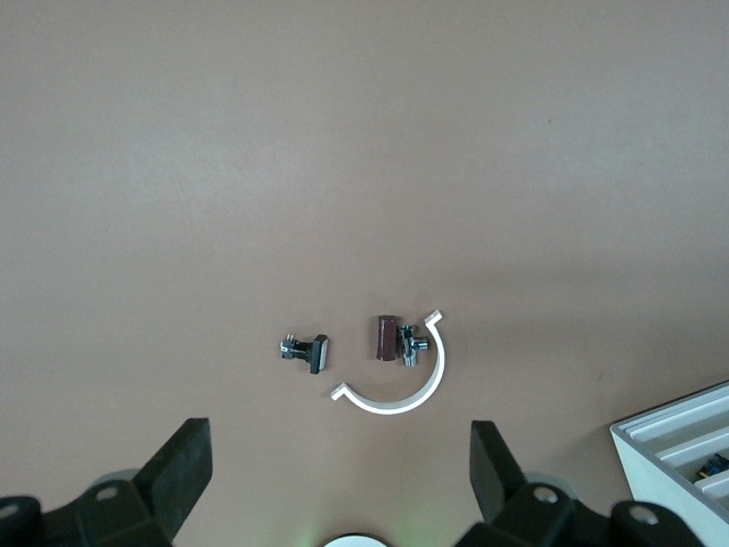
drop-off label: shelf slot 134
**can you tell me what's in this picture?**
a few small parts, including a curved white piece and a brown cylinder-like piece, sit on a plain beige surface, with dark gripper fingers at the bottom and a white tray at the right edge.

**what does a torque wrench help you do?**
it helps you tighten a bolt or nut to a set torque.

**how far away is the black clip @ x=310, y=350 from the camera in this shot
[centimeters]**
The distance from the camera to the black clip @ x=310, y=350 is 62.5 cm.

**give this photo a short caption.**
small loose parts on a beige surface in front of a robot gripper.

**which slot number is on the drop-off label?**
slot 134

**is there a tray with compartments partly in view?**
yes, there is

